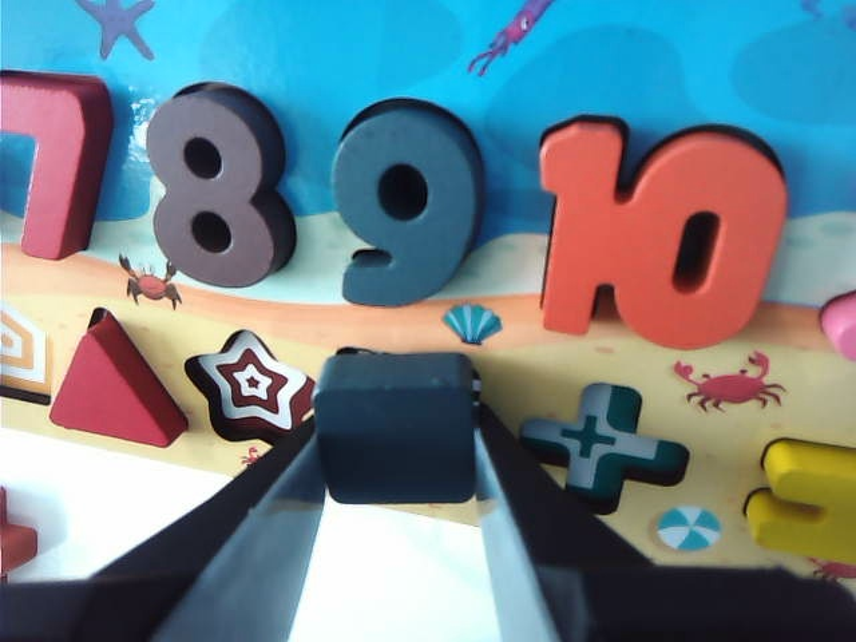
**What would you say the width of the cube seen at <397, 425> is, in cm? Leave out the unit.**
3.0

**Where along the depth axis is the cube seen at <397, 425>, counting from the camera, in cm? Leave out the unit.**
11.3

